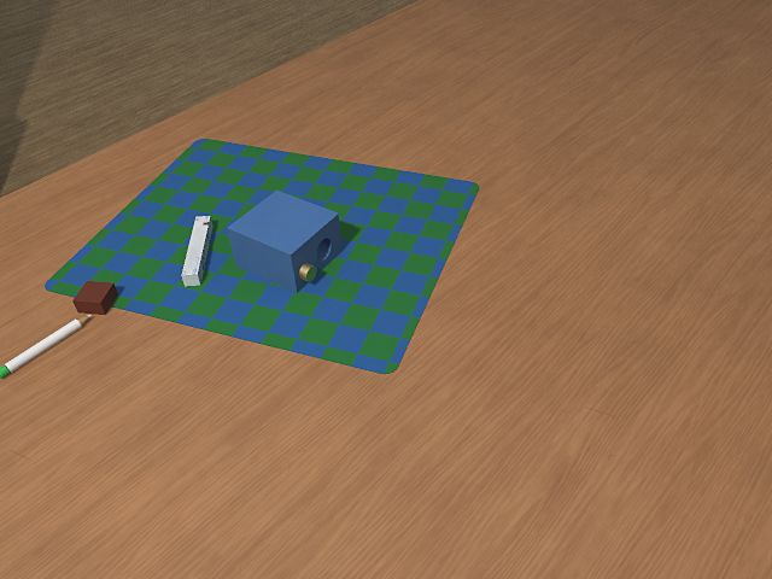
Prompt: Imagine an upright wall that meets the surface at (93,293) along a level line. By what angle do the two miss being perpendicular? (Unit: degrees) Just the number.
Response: 0

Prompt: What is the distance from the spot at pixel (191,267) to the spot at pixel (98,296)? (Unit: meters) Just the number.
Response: 0.08

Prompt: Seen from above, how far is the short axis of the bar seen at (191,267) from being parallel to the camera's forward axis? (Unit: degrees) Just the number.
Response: 87

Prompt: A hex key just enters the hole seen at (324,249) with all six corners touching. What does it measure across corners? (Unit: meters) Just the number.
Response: 0.02

